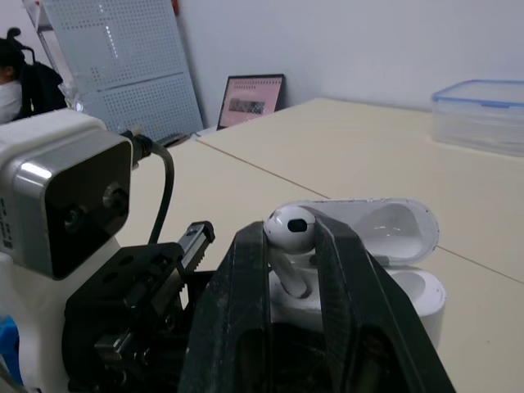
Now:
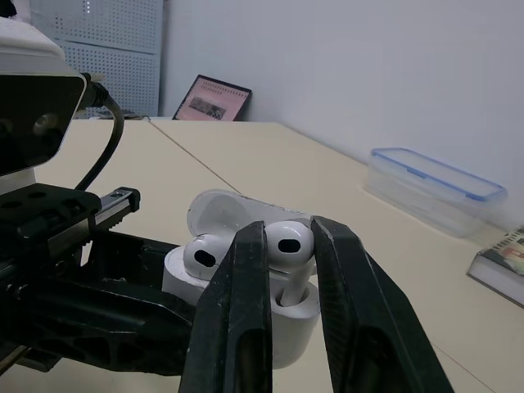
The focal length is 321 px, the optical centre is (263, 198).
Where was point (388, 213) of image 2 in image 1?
[471, 159]
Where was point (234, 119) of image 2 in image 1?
[275, 109]
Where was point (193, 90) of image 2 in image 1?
[228, 93]
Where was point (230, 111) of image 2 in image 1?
[269, 102]
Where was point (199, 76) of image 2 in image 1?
[229, 78]
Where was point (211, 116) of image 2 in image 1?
[252, 113]
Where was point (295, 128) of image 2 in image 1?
[339, 97]
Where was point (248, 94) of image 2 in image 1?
[281, 79]
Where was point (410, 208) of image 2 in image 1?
[497, 146]
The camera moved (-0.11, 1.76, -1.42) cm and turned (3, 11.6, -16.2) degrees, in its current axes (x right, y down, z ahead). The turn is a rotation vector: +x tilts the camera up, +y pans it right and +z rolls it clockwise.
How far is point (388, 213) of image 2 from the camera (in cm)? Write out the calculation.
Match in image 1: (471, 159)
Lens distortion: small
Corrected for the turn = (471, 159) rotated by (-3, -11.6, 16.2) degrees = (389, 224)
Parallax in y = 224 - 213 = 11 px
Pixels from centre = 224 - 198 = 26 px
Depth = (focal length × move down - pixels from centre × move ahead) / parallax = (321 × 1.76 - 26 × (-1.42)) / 11 = (564.96 - (-36.92)) / 11 = 601.88 / 11 = 54.7 cm
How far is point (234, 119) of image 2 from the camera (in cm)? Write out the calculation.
Match in image 1: (275, 109)
Lens distortion: small
Corrected for the turn = (275, 109) rotated by (-3, -11.6, 16.2) degrees = (233, 124)
Parallax in y = 124 - 119 = 5 px, too small to triangulate
Estimated depth ≈ 98.5 cm
